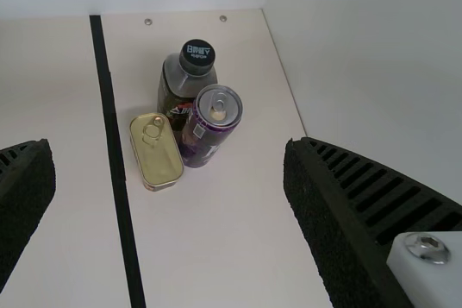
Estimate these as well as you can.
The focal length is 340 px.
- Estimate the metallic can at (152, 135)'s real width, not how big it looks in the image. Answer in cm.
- approximately 5.6 cm
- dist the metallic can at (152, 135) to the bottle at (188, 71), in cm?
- approximately 11.6 cm
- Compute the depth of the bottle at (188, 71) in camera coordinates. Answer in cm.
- approximately 39.3 cm
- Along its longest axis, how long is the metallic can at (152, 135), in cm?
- approximately 10.3 cm
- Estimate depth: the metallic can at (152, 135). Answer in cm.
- approximately 46.4 cm
